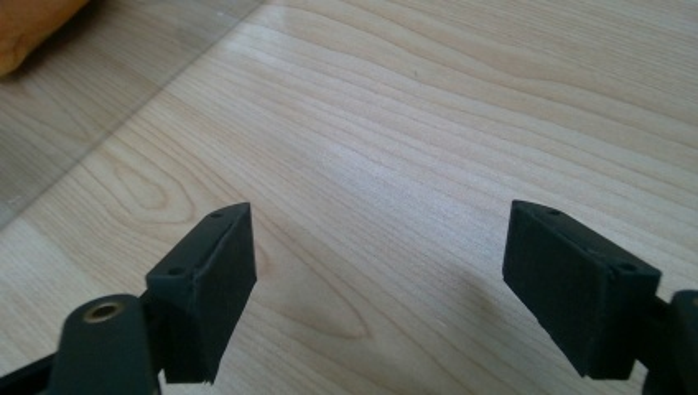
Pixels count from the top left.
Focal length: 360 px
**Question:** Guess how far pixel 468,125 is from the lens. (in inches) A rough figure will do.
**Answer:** Around 6 inches.

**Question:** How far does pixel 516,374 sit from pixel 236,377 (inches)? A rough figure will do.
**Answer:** Around 3 inches.

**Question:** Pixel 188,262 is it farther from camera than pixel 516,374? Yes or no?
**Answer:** No.

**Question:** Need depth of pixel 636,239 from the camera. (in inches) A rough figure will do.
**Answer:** Around 5 inches.

